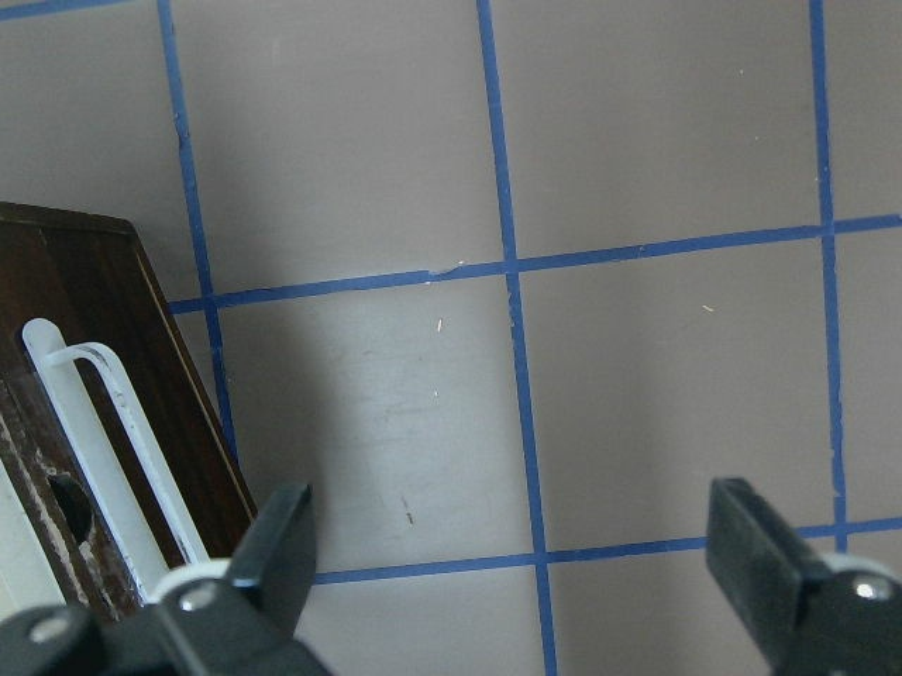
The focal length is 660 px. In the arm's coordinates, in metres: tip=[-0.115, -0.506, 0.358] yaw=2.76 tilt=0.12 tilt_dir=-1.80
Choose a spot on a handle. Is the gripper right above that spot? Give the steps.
Handle: at (51, 355)
Where the gripper would land: (496, 344)
Error right in the picture ≈ -0.238 m
Error up in the picture ≈ 0.014 m
Picture right, in the arm's axes = (cos(yaw), sin(yaw)) = (cos(2.76), sin(2.76)) = (-0.928, 0.372)
Picture up, in the arm's axes = (-sin(yaw), cos(yaw)) = (-0.372, -0.928)
Move = error right · picture right + error up · picture up = -0.238 · (-0.928, 0.372) + 0.014 · (-0.372, -0.928) = (0.216, -0.102) m
New position = tip + move = (-0.115, -0.506) + (0.216, -0.102) = (0.101, -0.608) m
Distance to move = √(0.216² + (-0.102)²) = 0.239 m
Lined up (within 0.02 m)? 0.239 ≥ 0.02, so no
